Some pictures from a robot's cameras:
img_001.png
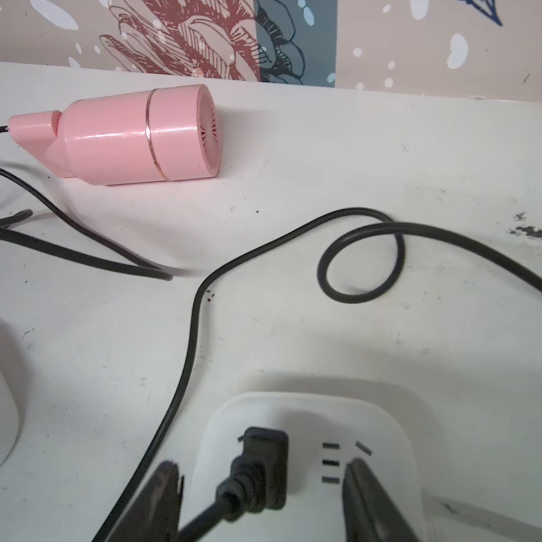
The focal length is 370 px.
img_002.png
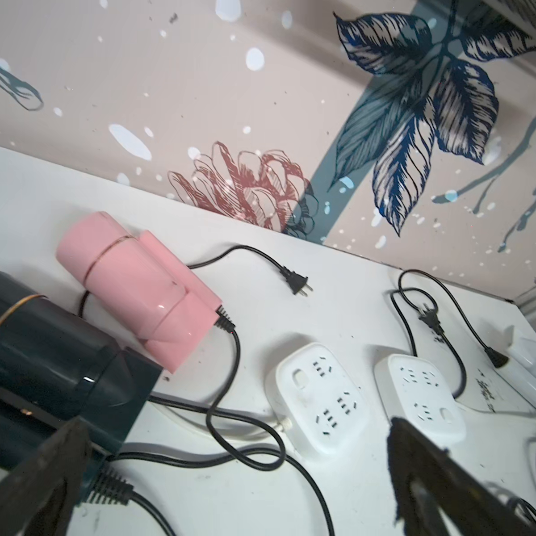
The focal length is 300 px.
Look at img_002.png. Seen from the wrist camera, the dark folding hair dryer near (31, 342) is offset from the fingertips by 146 mm to the left.
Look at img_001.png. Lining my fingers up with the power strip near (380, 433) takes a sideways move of 53 mm to the right.
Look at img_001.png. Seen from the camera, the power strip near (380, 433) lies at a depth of 166 mm.
